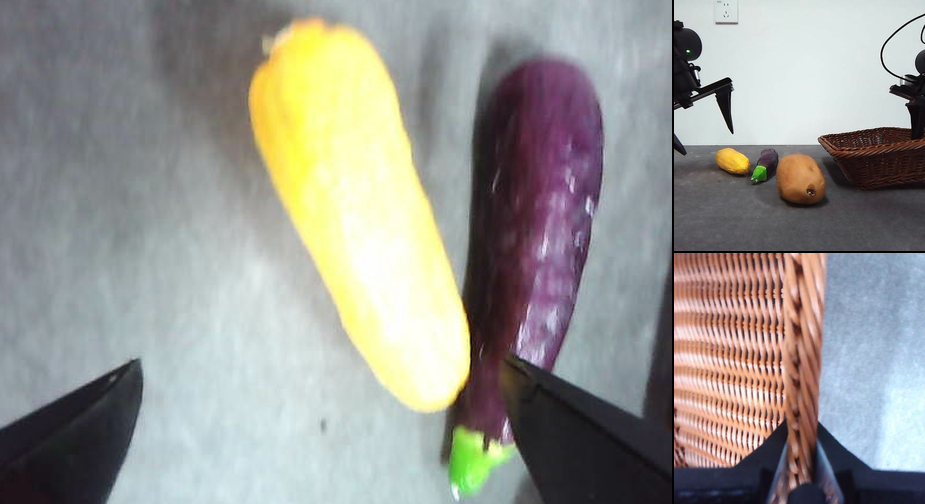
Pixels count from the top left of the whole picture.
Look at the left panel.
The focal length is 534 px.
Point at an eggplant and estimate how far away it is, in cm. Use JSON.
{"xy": [539, 231], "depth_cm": 19.2}
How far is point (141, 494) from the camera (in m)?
0.18
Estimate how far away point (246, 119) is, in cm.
17.7
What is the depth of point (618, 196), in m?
0.26
